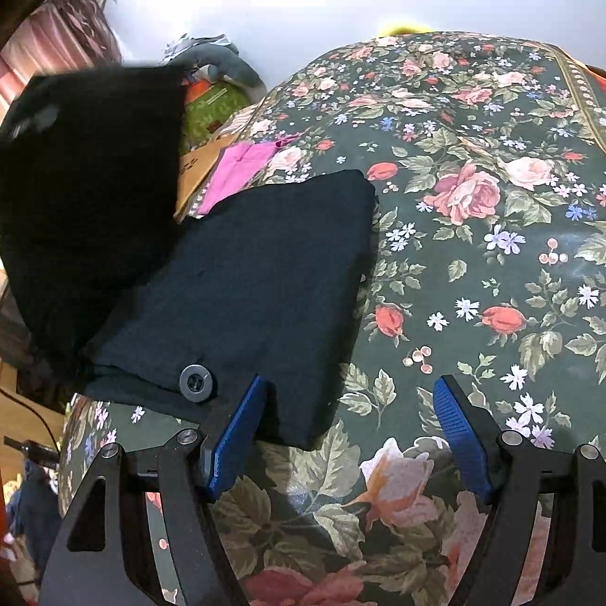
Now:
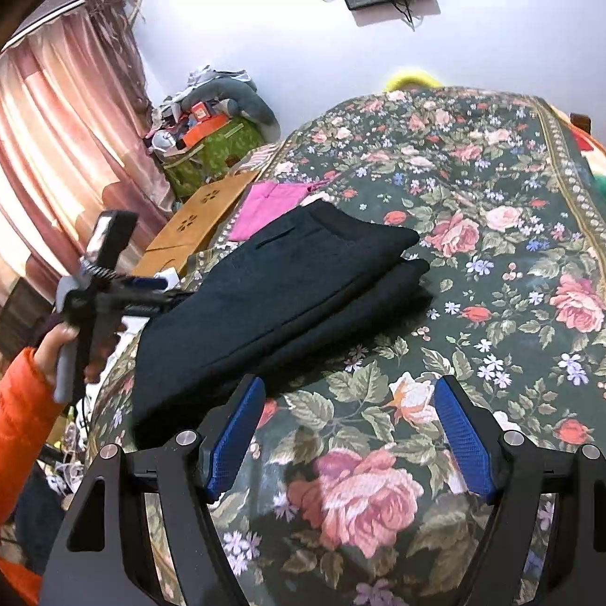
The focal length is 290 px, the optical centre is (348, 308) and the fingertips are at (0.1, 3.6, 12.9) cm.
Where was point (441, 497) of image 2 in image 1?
out of view
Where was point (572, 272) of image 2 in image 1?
out of view
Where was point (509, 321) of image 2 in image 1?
[552, 333]
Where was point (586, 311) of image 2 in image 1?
out of view
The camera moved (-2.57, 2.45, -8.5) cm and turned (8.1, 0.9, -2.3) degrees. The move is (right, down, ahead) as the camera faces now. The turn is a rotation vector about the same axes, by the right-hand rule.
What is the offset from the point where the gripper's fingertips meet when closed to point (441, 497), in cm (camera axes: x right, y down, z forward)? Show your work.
Match in image 1: out of view, so can't triangulate
Depth by eye: about 11.5 cm
Right of the camera: about 4.6 cm
Down from the camera: about 9.3 cm
From the fingertips = (right, down, depth) - fingertips = (4.6, 9.3, 11.5) - (0.1, 3.6, 12.9) = (4.5, 5.7, -1.4) cm
Between the fingers? no
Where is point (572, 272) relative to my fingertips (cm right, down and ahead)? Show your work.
Match in image 1: out of view, so can't triangulate
Depth by eye: about 19.6 cm
Right of the camera: about 19.6 cm
Down from the camera: about -3.2 cm
From the fingertips = (right, down, depth) - fingertips = (19.6, -3.2, 19.6) - (0.1, 3.6, 12.9) = (19.5, -6.8, 6.7) cm
Between the fingers? no
